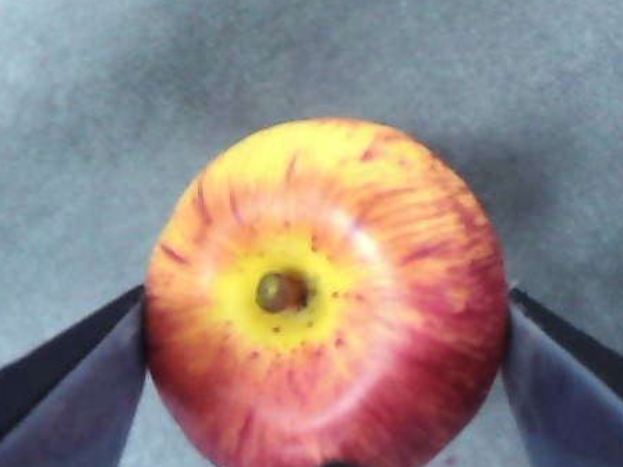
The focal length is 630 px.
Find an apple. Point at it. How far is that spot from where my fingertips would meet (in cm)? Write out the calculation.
Where the fingertips would meet: at (328, 301), depth: about 13.4 cm
Apple: at (325, 286), depth: about 11.6 cm
Forward = object depth - fingertip depth = 11.6 - 13.4 = -1.8 cm
Right of the fingertips: about -0.1 cm
Down from the fingertips: about -0.6 cm
Distance = sqrt(forward^2 + right^2 + down^2) = sqrt((-1.8)^2 + (-0.1)^2 + (-0.6)^2) = 1.9 cm
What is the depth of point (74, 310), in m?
0.175
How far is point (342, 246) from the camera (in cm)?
11.5
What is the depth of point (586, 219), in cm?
17.0
